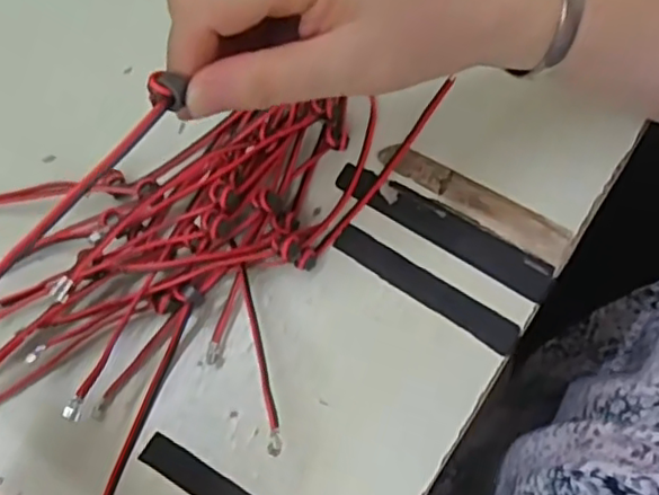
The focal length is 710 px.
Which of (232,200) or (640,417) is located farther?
(232,200)

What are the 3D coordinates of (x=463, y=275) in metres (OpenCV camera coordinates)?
(0.065, 0.014, 0.341)

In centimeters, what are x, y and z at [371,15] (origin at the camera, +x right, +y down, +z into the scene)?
(1.5, -8.2, 24.9)

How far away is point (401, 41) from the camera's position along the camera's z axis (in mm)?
260

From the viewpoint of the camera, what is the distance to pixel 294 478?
31.6 cm

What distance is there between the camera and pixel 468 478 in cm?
49.7

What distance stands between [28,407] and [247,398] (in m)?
0.10

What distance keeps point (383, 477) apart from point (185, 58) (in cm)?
19.8

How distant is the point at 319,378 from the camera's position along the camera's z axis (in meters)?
0.33

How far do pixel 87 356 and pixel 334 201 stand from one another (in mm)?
142

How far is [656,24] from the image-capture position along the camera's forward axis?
11.87 inches

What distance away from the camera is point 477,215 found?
348mm

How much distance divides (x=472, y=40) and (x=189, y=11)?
0.354 feet

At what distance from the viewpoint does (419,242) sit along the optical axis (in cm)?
34.6

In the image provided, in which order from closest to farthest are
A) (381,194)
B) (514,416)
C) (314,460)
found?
(314,460), (381,194), (514,416)

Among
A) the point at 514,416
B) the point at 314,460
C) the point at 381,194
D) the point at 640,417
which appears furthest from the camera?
the point at 514,416

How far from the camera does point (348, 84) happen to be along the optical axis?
0.26m

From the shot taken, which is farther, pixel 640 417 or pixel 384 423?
pixel 384 423

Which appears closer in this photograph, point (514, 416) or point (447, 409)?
point (447, 409)

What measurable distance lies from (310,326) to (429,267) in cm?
6.4

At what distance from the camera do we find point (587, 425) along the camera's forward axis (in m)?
0.30

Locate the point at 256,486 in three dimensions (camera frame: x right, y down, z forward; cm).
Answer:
(-3.3, 10.7, 31.6)

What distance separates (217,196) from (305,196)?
0.05m
